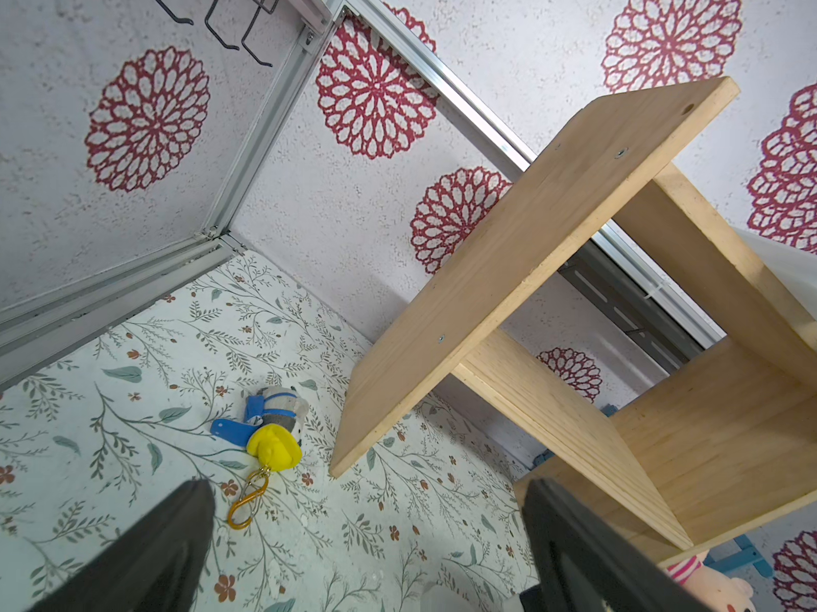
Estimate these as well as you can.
- What's the fingertip-to-target distance if the target is the small yellow-and-blue keychain toy? Roughly is fine.
- Around 30cm.
